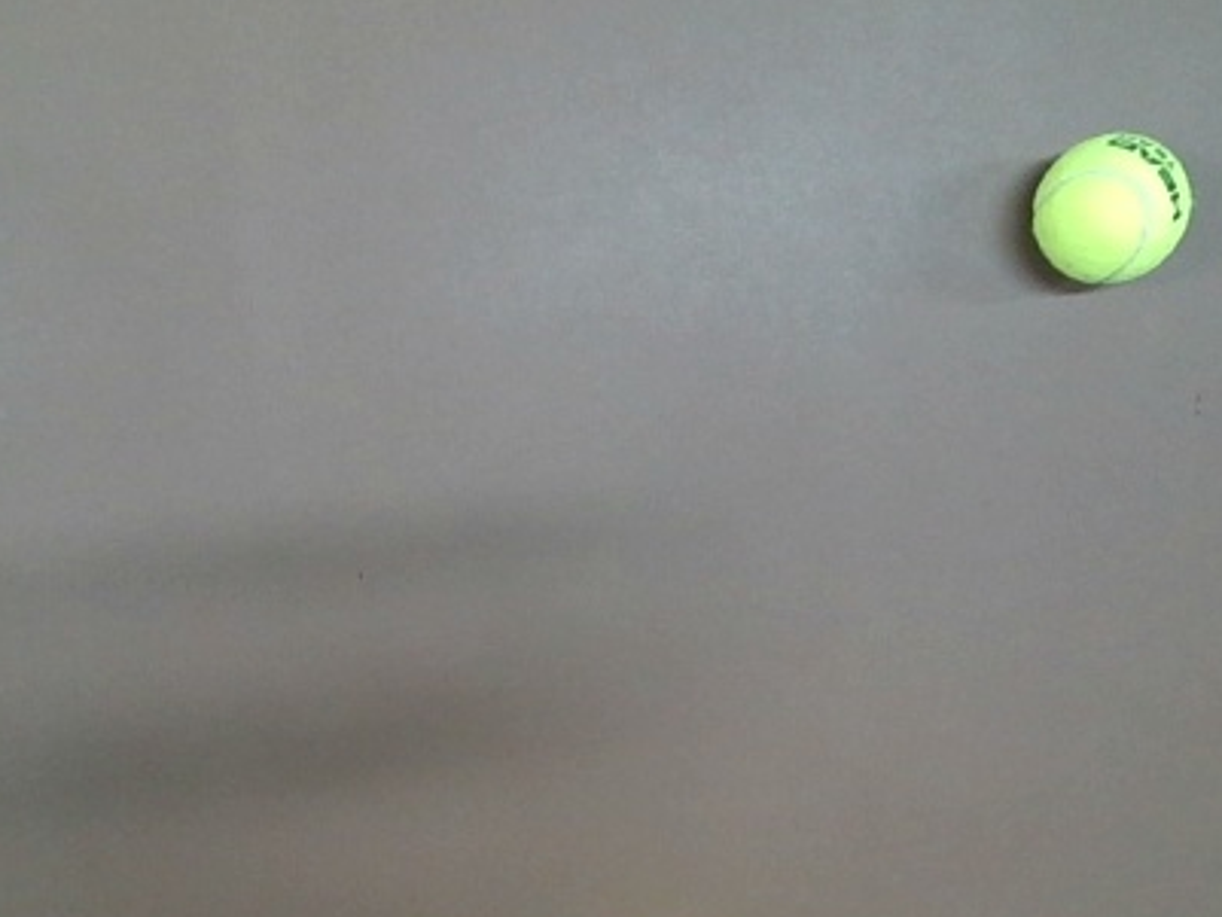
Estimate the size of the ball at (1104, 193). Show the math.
True span: about 6.5 cm
Endpoints: (1079, 143), (1143, 271)
Apparent span = sqrt((1143 - 1079)^2 + (271 - 143)^2) = 143 px
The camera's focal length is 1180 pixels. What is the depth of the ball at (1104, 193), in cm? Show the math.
Depth = focal length * true span / apparent span = 1180 * 6.5 / 143 = 53.6 cm
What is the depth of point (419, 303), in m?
0.585
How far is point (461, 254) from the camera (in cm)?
58.1
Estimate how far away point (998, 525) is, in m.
0.602
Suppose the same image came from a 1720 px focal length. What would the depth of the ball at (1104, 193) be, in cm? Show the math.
Depth = focal length * true span / apparent span = 1720 * 6.5 / 143 = 78.2 cm
